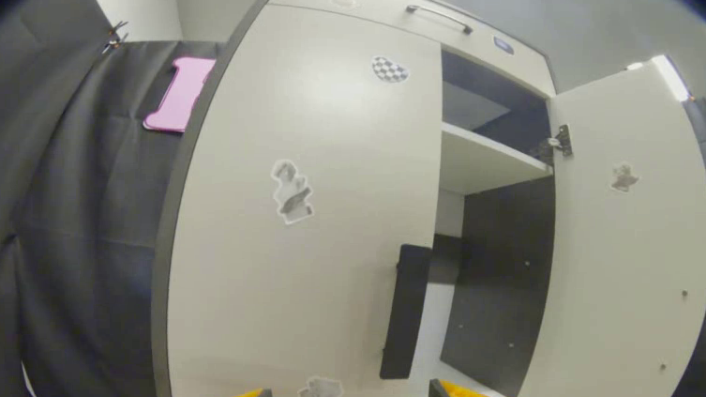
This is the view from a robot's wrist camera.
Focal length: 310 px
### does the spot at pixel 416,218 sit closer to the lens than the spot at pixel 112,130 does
Yes.

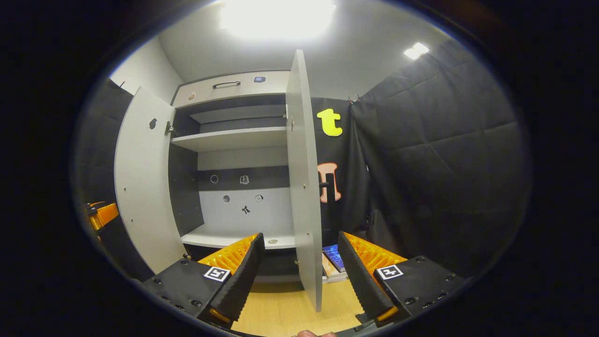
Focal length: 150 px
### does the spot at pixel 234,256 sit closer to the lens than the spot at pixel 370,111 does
Yes.

